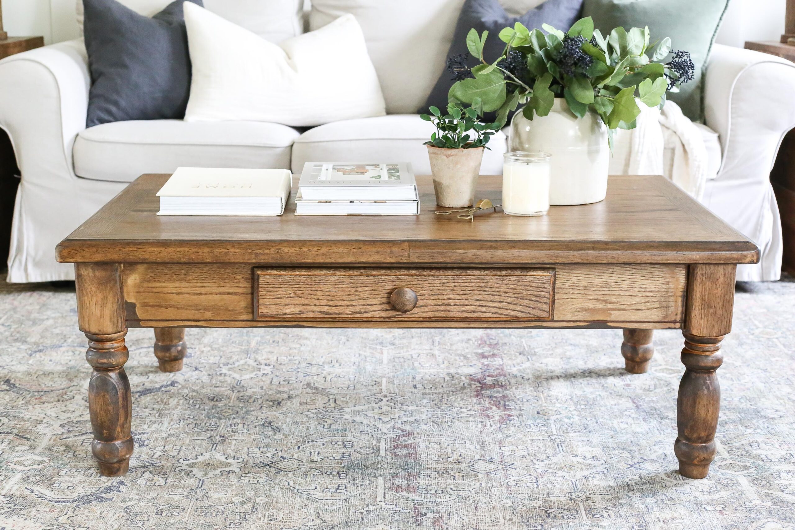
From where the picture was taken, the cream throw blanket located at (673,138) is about 3.24 meters away.
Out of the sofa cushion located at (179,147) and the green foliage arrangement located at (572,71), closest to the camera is the green foliage arrangement.
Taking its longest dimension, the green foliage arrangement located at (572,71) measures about 0.48 meters.
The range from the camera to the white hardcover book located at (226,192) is 2.34 meters.
